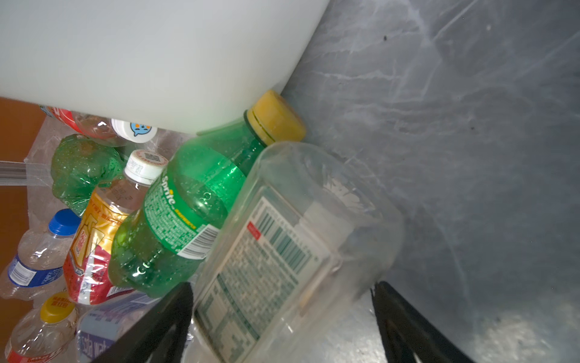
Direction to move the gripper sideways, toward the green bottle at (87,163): left.
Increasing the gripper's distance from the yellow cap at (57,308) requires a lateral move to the right.
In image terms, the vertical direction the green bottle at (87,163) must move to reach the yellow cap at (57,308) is down.
